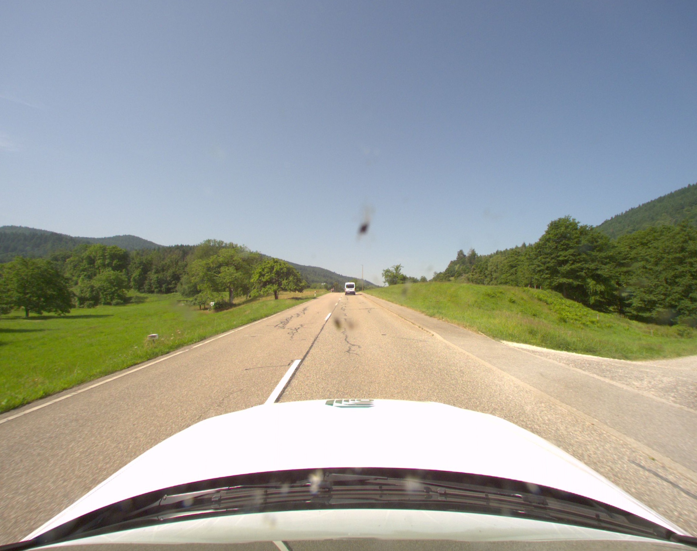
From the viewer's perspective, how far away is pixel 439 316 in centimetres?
1383

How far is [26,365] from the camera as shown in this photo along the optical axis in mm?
17882

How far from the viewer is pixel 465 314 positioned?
14.0 m

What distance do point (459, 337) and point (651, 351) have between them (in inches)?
528

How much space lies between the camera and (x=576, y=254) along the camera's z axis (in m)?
56.7

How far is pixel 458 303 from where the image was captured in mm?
22974

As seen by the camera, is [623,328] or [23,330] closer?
[623,328]

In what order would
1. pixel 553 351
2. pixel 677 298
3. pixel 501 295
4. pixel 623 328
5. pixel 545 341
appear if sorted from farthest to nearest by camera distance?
pixel 677 298 > pixel 623 328 > pixel 501 295 > pixel 545 341 > pixel 553 351

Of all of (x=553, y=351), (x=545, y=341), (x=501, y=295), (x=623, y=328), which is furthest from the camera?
(x=623, y=328)

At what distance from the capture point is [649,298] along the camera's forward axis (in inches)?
2139

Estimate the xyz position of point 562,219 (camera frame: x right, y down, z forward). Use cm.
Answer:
(4574, -1180, 6486)

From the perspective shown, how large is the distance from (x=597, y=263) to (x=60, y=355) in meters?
75.4

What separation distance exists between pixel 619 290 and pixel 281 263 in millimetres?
71206

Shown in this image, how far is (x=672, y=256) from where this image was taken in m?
50.2

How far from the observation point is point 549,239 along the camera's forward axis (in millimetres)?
59570

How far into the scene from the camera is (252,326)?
44.7 feet

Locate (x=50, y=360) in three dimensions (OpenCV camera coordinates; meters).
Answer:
(-19.61, 5.55, 19.15)

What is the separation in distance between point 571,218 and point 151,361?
77.8 metres

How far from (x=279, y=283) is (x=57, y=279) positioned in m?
70.8

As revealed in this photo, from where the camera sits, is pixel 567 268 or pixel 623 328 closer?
pixel 623 328

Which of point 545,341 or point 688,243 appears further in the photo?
point 688,243

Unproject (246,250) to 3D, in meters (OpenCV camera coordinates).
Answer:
(-20.30, -4.83, 58.72)

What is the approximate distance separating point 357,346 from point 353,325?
4.62m
